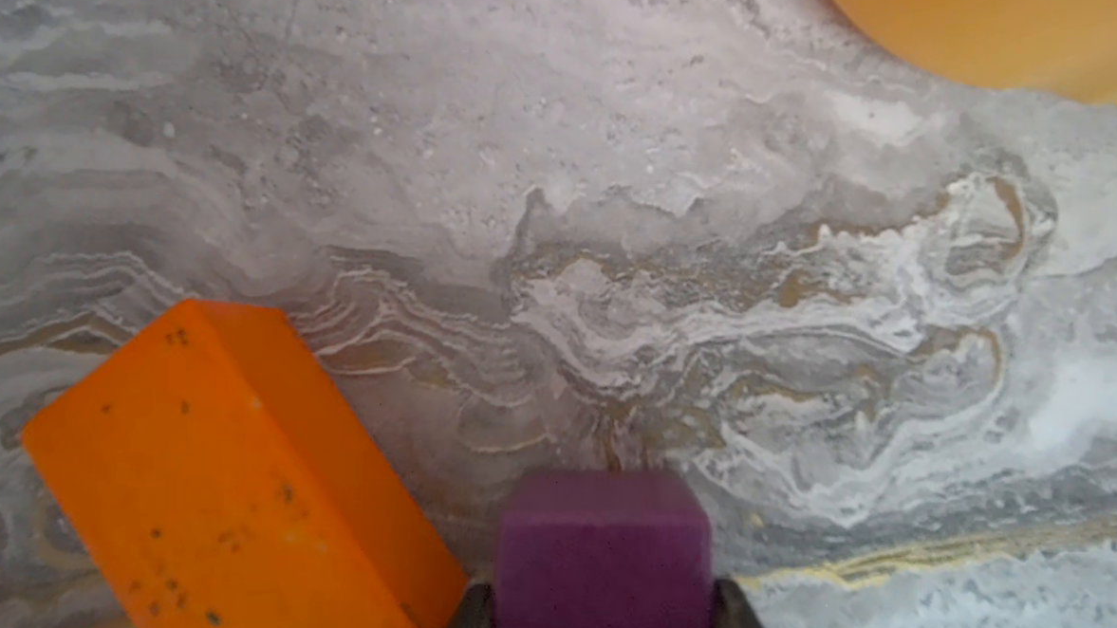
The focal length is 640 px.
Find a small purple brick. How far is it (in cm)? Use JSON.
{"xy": [602, 537], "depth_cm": 8.7}
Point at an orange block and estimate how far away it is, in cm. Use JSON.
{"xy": [285, 577], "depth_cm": 8.6}
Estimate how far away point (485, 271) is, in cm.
12.1
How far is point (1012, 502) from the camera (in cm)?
11.6
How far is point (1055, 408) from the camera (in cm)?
11.8
